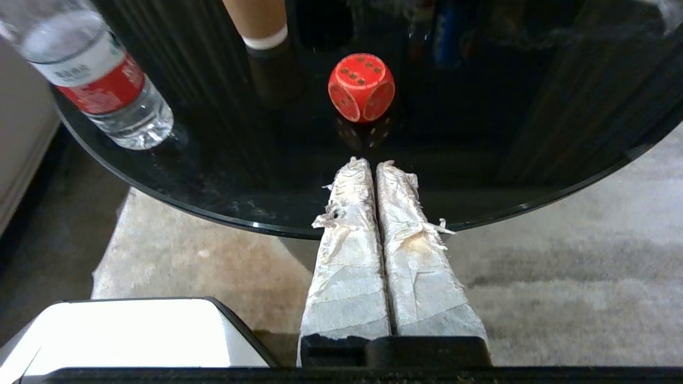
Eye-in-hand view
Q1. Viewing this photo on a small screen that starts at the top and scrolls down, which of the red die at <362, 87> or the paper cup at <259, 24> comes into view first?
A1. the paper cup

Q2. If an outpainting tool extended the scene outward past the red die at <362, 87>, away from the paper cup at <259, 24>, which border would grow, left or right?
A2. right

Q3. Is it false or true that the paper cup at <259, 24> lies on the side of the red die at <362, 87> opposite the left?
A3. false

